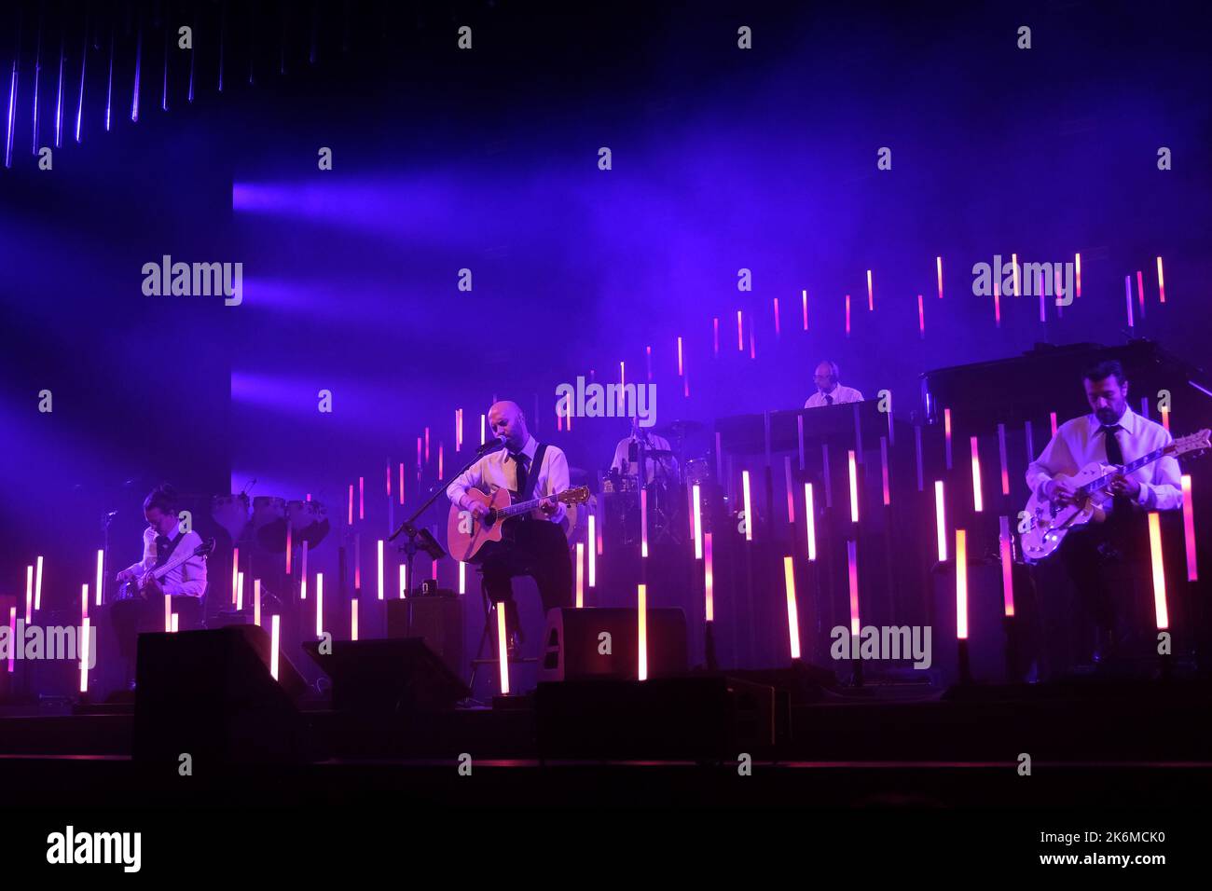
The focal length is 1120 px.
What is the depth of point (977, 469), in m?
4.680
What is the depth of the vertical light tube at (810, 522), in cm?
508.2
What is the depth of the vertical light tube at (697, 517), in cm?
553.5
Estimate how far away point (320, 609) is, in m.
6.320
